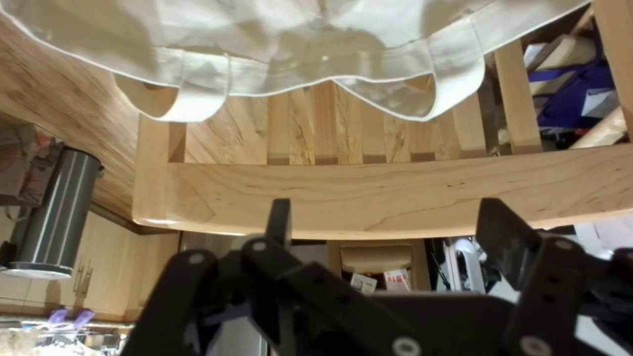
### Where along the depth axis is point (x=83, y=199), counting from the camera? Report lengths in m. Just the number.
2.03

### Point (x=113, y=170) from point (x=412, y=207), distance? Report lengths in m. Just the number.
2.39

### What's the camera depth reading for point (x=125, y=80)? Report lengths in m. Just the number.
0.25

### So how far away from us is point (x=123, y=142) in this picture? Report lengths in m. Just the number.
1.94

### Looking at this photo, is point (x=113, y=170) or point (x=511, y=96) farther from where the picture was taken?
point (x=113, y=170)

